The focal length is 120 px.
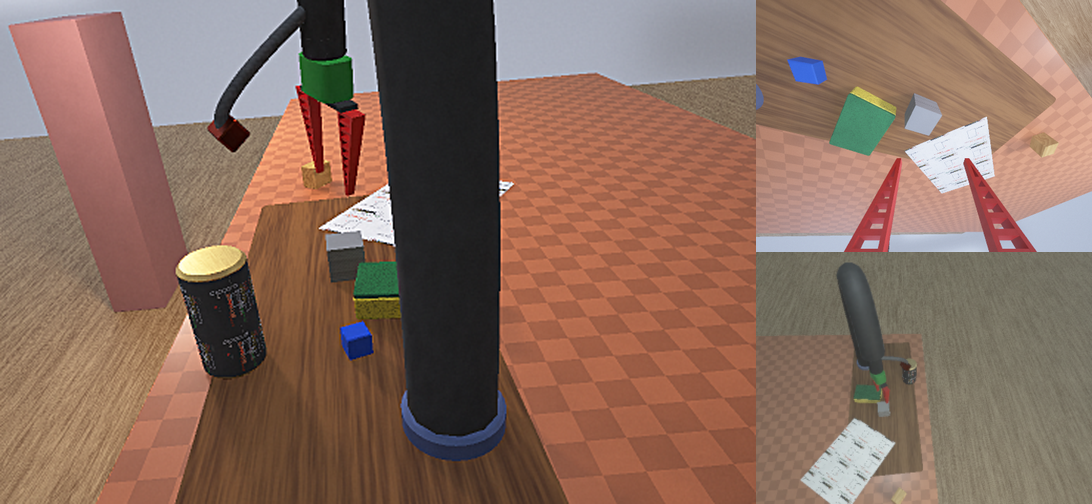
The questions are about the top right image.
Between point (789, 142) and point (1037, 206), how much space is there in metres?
1.235

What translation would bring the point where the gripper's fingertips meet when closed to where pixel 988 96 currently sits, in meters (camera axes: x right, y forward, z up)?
(0.118, 0.104, 0.098)

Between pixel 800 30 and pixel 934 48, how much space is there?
0.171 meters

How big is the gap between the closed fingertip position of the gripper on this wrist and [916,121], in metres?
0.081

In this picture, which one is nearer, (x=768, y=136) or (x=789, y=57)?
(x=789, y=57)

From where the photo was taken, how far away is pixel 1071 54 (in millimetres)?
1015

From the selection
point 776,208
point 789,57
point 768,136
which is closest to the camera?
point 789,57

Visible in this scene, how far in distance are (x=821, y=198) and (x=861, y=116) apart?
400 millimetres

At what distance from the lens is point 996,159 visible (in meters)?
0.381

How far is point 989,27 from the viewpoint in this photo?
172 millimetres

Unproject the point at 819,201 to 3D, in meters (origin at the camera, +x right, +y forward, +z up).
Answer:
(-0.352, 0.407, -0.255)

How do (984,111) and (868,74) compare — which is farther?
(984,111)

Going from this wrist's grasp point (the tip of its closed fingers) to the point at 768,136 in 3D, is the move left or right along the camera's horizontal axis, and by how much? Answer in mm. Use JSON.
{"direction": "left", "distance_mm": 311}

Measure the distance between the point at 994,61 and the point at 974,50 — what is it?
1.67 inches

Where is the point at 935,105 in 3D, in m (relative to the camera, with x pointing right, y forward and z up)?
(0.021, 0.218, 0.037)

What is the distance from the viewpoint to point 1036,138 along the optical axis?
32.4 cm

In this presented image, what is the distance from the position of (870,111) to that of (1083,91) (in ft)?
1.438

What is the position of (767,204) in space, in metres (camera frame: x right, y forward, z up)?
(-0.492, 0.381, -0.249)

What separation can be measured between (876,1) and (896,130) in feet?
0.646

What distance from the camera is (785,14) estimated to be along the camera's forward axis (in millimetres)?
141

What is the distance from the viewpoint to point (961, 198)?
21.22 inches

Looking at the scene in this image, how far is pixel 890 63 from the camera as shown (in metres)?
0.185

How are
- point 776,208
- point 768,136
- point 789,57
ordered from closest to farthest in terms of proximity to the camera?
point 789,57 < point 768,136 < point 776,208

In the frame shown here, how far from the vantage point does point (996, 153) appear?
1.191 feet

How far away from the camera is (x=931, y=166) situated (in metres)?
0.360

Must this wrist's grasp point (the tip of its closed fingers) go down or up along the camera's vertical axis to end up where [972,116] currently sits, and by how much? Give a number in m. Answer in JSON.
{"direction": "up", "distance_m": 0.060}
